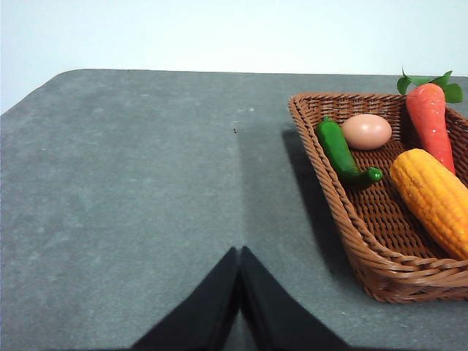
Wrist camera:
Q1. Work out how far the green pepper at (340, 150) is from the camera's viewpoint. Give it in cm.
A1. 36.1

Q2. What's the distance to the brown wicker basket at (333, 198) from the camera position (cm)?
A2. 24.9

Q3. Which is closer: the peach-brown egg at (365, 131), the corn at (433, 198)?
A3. corn

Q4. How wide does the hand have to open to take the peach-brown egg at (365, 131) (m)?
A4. 0.059

